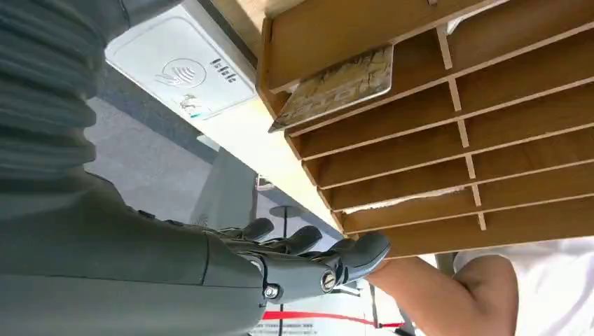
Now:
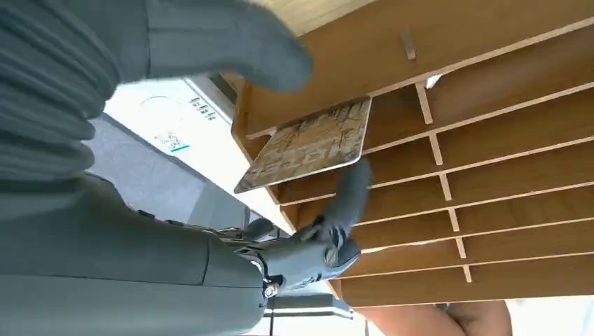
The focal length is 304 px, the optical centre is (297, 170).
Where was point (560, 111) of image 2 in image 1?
[578, 50]
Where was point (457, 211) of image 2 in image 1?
[473, 157]
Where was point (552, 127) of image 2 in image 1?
[569, 66]
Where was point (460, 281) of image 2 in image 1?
[475, 229]
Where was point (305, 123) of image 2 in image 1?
[329, 73]
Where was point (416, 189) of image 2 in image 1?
[433, 138]
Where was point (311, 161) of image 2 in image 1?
[342, 98]
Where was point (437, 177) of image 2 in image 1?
[455, 123]
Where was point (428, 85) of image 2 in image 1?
[448, 31]
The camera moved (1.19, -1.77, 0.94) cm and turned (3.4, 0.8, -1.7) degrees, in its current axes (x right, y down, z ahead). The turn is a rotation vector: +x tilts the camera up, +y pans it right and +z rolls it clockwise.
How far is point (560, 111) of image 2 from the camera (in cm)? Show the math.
Same point in image 1: (578, 50)
Lens distortion: small
With the camera's turn undone = (578, 50) rotated by (-3.4, -0.8, 1.7) degrees = (568, 80)
Shift in y = 80 - 111 = -31 px
Pixels from centre = 80 - 170 = -90 px
Depth = (focal length × move down - pixels from centre × move ahead) / shift = (304 × (-1.77) - (-90) × 0.94) / (-31) = (-538.08 - (-84.6)) / (-31) = -453.48 / (-31) = 14.6 cm
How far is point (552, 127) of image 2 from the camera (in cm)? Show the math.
Same point in image 1: (569, 66)
Lens distortion: small
With the camera's turn undone = (569, 66) rotated by (-3.4, -0.8, 1.7) degrees = (559, 95)
Shift in y = 95 - 127 = -32 px
Pixels from centre = 95 - 170 = -75 px
Depth = (focal length × move down - pixels from centre × move ahead) / shift = (304 × (-1.77) - (-75) × 0.94) / (-32) = (-538.08 - (-70.5)) / (-32) = -467.58 / (-32) = 14.6 cm
